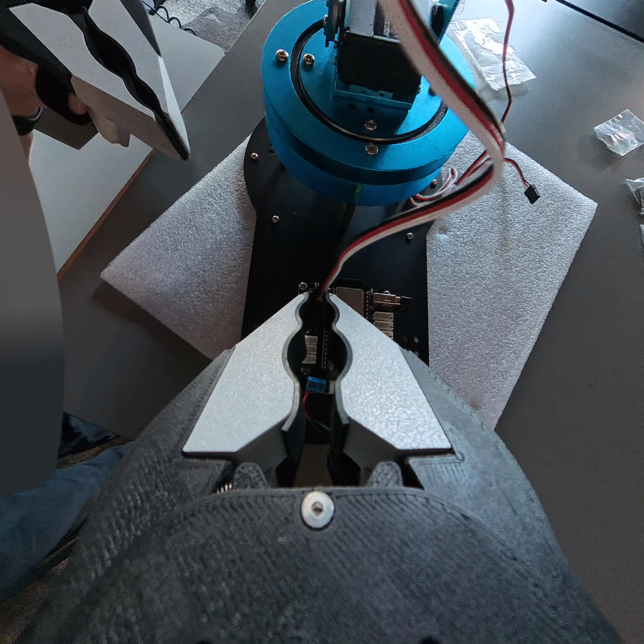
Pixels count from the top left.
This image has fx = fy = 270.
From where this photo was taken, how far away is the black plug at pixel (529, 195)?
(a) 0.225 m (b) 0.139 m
a
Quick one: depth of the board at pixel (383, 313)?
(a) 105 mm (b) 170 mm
b
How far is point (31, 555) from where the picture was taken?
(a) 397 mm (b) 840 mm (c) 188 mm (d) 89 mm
a
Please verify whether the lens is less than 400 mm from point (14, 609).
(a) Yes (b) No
b
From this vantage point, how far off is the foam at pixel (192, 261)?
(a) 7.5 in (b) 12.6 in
a
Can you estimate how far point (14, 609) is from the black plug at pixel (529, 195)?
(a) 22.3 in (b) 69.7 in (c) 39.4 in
b
